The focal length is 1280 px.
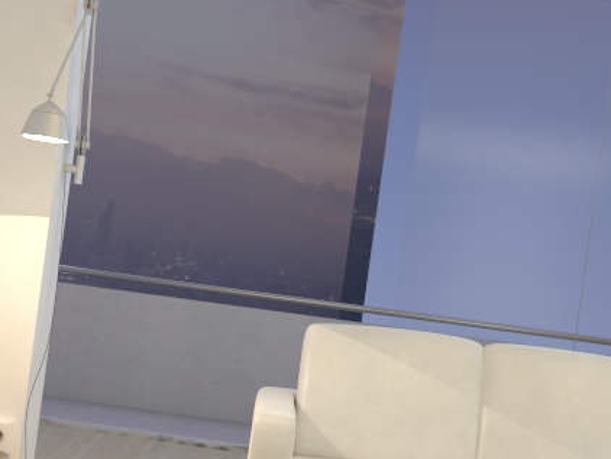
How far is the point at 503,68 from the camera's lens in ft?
23.7

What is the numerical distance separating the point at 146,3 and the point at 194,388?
5.29m

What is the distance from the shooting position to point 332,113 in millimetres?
13989

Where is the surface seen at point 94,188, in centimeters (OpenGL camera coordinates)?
(-199, 38, -1205)

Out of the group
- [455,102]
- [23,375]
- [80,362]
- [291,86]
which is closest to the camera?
[23,375]

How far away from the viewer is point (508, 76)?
722 centimetres

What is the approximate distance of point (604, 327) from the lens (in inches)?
283

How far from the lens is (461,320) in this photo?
7.16 m

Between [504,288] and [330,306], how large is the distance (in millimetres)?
1435

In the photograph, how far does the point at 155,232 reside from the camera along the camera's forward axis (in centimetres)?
1254

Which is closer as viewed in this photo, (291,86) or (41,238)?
(41,238)

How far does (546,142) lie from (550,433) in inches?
116

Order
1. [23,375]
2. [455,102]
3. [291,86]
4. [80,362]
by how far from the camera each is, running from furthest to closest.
1. [291,86]
2. [80,362]
3. [455,102]
4. [23,375]

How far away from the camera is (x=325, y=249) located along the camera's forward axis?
14028 mm

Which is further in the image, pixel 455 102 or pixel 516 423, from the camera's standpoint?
pixel 455 102

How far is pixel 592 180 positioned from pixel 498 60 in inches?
32.8

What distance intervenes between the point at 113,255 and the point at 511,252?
19.2 ft

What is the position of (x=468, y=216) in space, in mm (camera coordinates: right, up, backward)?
(887, 67, -7183)

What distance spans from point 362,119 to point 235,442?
298 inches

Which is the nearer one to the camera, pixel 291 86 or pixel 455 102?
pixel 455 102

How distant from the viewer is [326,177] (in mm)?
13987

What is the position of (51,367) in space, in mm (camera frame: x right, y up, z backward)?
(-1641, -888, -8165)

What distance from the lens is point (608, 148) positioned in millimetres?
7221
